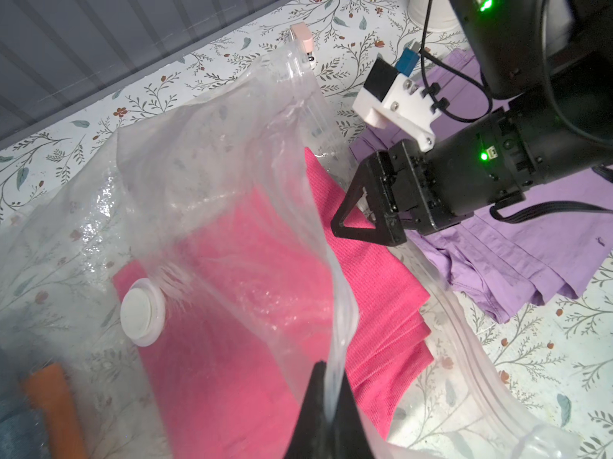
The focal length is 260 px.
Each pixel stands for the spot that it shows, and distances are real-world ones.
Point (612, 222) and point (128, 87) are 66.8 cm apart.
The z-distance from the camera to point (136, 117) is 39.8 cm.
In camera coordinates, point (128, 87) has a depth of 41.9 cm.
